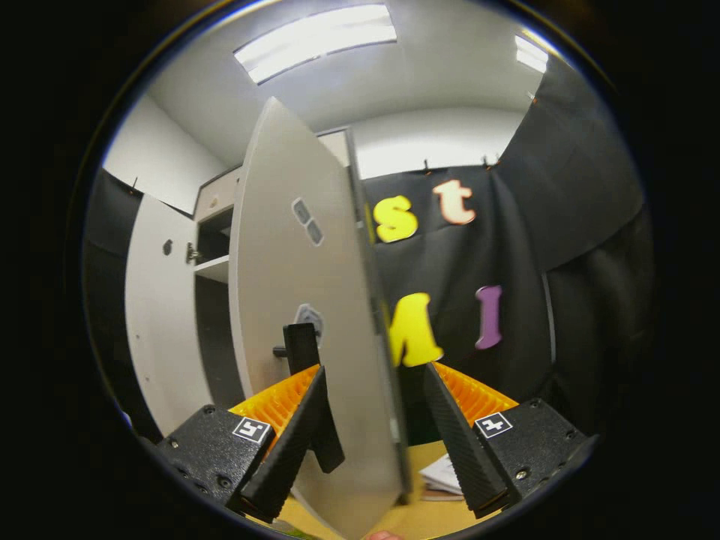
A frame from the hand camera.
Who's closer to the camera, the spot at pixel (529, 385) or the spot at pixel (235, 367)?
The spot at pixel (235, 367).
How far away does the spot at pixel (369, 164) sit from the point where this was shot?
0.968 metres.
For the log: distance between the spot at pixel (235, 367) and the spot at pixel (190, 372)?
0.197 metres.
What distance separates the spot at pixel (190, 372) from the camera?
0.359 metres.
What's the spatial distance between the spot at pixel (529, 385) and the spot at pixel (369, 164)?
1.401 metres.
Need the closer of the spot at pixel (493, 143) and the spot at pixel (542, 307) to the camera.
The spot at pixel (542, 307).
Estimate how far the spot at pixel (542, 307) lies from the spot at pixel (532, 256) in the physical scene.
0.252 metres.
